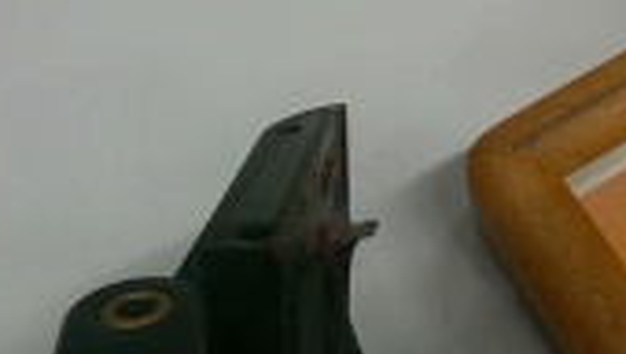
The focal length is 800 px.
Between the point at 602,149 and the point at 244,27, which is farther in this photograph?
the point at 244,27

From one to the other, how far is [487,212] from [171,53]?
2.98 inches

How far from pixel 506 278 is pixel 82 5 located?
0.105 m

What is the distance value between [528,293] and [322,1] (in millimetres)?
82

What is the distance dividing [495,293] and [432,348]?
0.015 m

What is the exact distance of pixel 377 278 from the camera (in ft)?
0.467

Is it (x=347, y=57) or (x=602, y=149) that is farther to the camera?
(x=347, y=57)

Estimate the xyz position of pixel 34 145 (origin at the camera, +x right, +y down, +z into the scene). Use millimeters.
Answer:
(-51, -6, 159)

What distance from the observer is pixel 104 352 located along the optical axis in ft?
0.224

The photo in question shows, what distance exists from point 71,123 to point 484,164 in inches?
3.15

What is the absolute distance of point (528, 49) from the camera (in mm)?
168

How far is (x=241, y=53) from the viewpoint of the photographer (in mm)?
169

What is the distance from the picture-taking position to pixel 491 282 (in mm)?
141

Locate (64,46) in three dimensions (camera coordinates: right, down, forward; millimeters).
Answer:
(-49, -27, 171)

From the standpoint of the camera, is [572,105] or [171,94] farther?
[171,94]

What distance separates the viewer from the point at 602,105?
0.427 feet

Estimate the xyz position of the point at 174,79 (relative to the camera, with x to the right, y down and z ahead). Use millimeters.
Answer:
(-27, -20, 166)

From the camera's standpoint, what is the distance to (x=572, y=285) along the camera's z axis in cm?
11.8

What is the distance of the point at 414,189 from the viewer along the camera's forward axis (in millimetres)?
151

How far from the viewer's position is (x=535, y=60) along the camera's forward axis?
0.166m

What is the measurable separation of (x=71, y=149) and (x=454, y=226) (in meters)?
0.073
